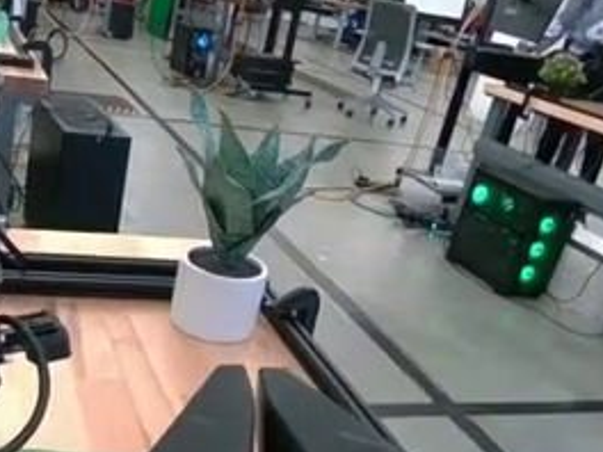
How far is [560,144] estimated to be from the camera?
360.5 centimetres

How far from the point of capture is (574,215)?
131.58 inches

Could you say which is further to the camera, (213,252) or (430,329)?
(430,329)

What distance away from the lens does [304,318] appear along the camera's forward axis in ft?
2.772

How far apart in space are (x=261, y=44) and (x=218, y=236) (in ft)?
15.403

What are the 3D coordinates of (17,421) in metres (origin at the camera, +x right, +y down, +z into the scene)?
(-0.231, 0.159, 0.568)

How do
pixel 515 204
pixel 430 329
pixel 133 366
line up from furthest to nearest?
pixel 515 204 > pixel 430 329 > pixel 133 366

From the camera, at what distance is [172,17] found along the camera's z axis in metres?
5.079

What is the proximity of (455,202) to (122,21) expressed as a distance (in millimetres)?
2635

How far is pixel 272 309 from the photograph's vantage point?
2.773 ft

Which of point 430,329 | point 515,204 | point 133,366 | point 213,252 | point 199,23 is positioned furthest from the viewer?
point 199,23

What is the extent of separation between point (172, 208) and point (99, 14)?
268.3 centimetres

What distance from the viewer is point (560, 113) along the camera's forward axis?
11.123ft

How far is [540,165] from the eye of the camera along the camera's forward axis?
136.46 inches

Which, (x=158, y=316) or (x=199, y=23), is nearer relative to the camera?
(x=158, y=316)

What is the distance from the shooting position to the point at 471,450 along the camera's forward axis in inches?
86.76

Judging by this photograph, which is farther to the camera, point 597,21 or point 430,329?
point 597,21

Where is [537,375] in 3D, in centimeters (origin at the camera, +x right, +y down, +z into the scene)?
(82.2, 53.7, 278.1)

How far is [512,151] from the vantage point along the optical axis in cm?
357.5

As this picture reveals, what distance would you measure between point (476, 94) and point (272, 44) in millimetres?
1431

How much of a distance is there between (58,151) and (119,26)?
125.03 inches

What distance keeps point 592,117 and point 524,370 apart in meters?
1.132

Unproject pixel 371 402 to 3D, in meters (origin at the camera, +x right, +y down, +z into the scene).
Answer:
(0.205, 0.541, 2.298)
